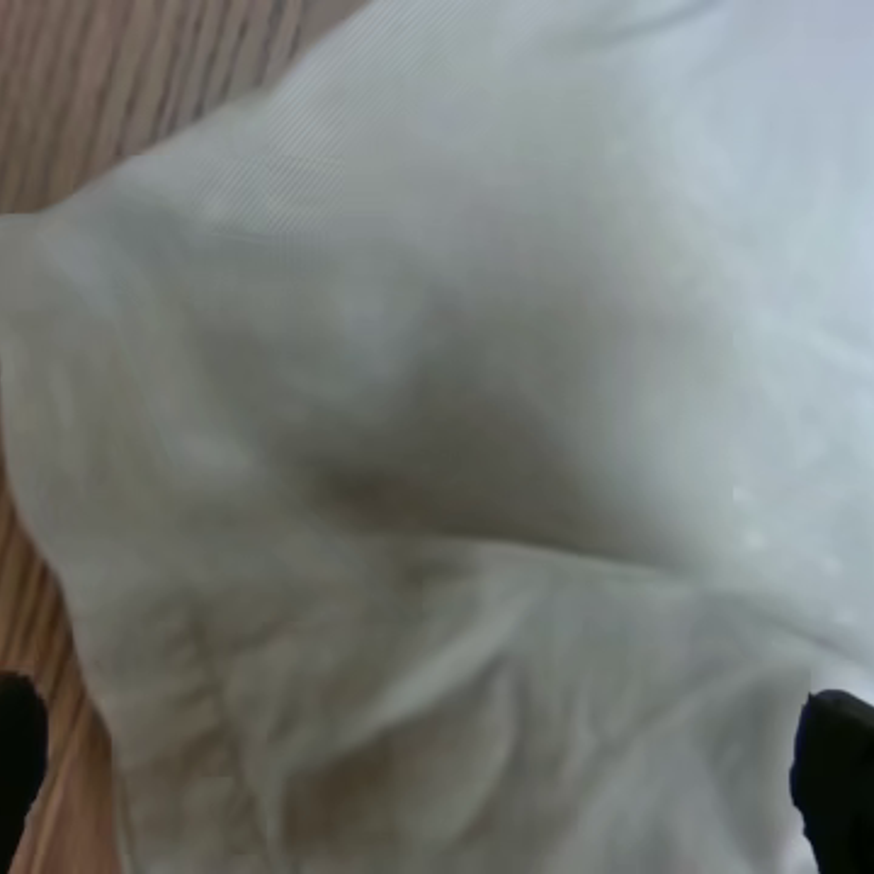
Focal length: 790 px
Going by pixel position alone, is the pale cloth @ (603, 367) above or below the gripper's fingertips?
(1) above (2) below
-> (1)
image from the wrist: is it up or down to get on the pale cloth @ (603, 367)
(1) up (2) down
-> (1)
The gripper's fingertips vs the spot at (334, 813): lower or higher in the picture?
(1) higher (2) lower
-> (1)
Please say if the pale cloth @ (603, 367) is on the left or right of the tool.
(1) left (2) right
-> (2)
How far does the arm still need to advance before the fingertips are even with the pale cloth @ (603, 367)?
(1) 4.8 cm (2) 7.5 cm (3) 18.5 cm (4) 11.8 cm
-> (2)
